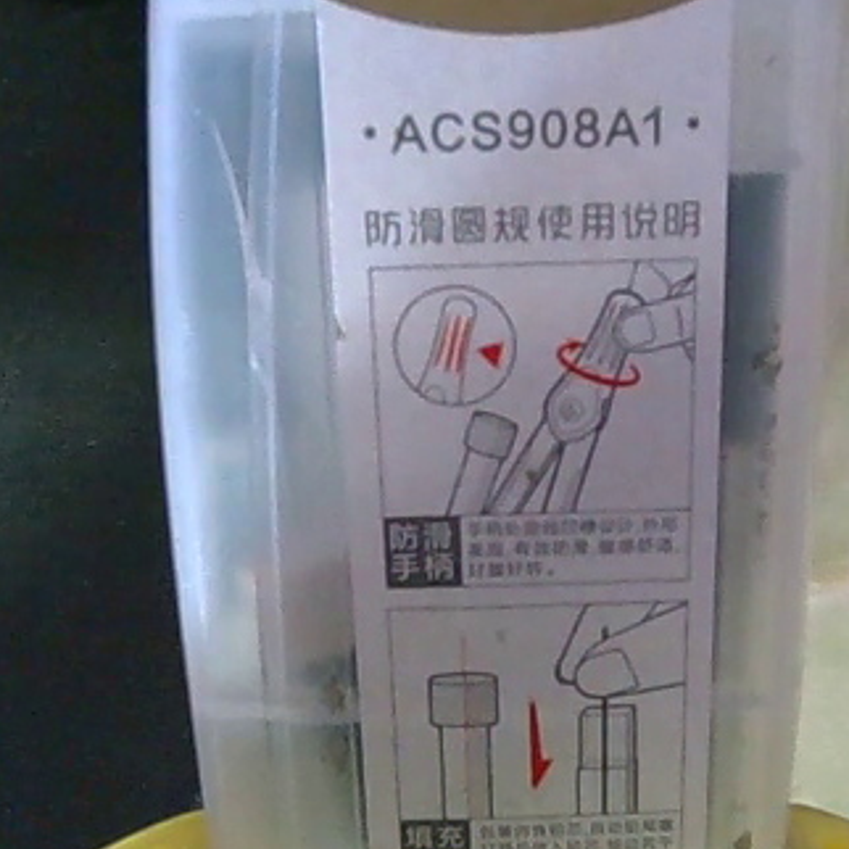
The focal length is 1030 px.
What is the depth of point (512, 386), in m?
0.07
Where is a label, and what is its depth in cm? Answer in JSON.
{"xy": [523, 17], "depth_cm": 6.3}
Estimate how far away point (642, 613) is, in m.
0.07
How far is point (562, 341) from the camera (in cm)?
6.7
